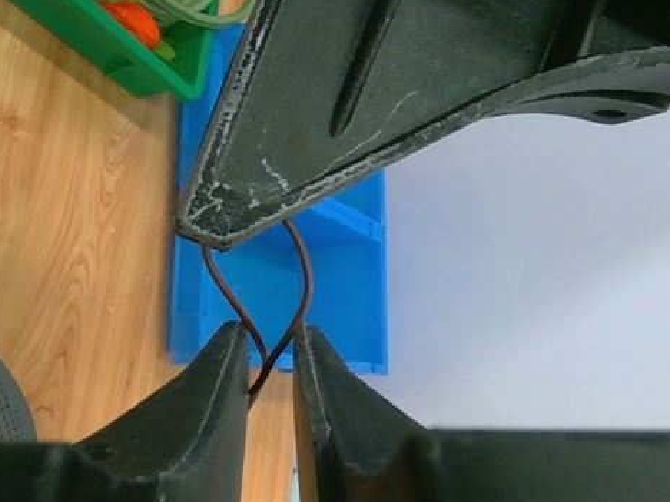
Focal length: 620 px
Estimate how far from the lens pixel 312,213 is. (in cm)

56.6 cm.

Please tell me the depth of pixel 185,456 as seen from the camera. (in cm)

6.9 cm.

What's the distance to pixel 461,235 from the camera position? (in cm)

71.9 cm.

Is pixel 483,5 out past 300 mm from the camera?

No.

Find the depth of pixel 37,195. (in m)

0.428 m.

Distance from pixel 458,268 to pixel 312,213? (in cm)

21.9 cm.

